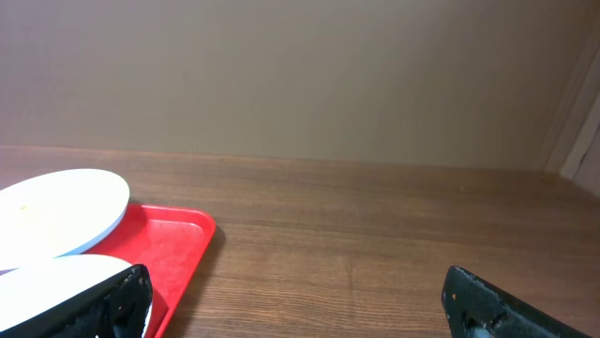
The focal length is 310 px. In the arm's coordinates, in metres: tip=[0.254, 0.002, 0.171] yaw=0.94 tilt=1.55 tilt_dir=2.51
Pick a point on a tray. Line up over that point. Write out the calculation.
Tray: at (161, 236)
Where the gripper would land: below the image
Gap right in the image ≈ -0.166 m
Gap up in the image ≈ 0.241 m
Image right, in the arm's axes = (cos(yaw), sin(yaw)) = (cos(0.94), sin(0.94)) = (0.590, 0.808)
Image up, in the arm's axes = (-sin(yaw), cos(yaw)) = (-0.808, 0.590)
Move = gap right × image right + gap up × image up = -0.166 × (0.590, 0.808) + 0.241 × (-0.808, 0.590) = (-0.293, 0.008) m
Goal = tip + move = (0.254, 0.002) + (-0.293, 0.008) = (-0.039, 0.010) m
Length of the move = √((-0.293)² + 0.008²) = 0.293 m
Lined up already (within 0.02 m)? 0.293 ≥ 0.02, so no
